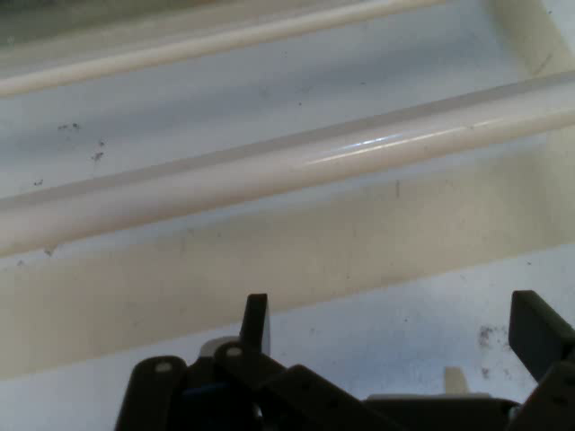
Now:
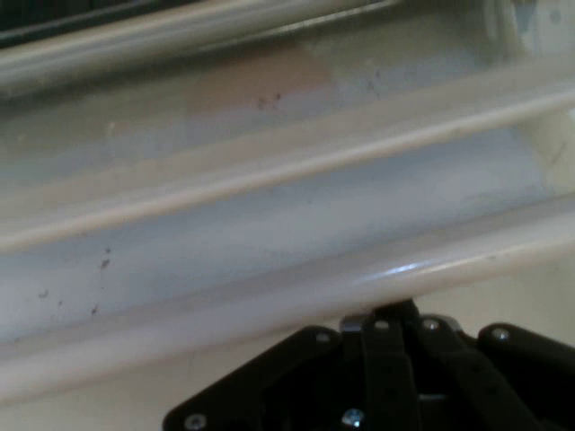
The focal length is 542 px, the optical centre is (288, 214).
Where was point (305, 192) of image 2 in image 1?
[295, 94]
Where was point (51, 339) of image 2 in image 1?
[56, 192]
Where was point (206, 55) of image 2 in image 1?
out of view
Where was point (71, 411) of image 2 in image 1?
[68, 287]
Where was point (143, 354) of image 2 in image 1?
[143, 207]
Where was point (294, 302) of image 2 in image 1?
[285, 164]
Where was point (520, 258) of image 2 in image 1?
[498, 130]
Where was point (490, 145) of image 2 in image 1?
[479, 54]
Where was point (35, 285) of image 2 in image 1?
[30, 174]
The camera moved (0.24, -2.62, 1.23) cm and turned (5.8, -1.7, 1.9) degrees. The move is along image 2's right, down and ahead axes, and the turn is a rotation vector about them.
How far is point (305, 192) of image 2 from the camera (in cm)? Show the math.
Match in image 1: (295, 94)
Lens distortion: small
Corrected for the turn = (295, 94) rotated by (-5.8, 1.7, -1.9) degrees = (308, 150)
Disparity in y = 150 - 192 = -42 px
Pixels from centre = 150 - 214 = -64 px
Depth = (focal length * move down - pixels from centre * move ahead) / disparity = (542 * (-2.62) - (-64) * 1.23) / (-42) = (-1420.04 - (-78.72)) / (-42) = -1341.32 / (-42) = 31.9 cm
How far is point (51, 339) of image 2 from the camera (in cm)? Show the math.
Match in image 1: (56, 192)
Lens distortion: small
Corrected for the turn = (56, 192) rotated by (-5.8, 1.7, -1.9) degrees = (75, 254)
Disparity in y = 254 - 339 = -85 px
Pixels from centre = 254 - 214 = 40 px
Depth = (focal length * move down - pixels from centre * move ahead) / disparity = (542 * (-2.62) - 40 * 1.23) / (-85) = (-1420.04 - 49.2) / (-85) = -1469.24 / (-85) = 17.3 cm
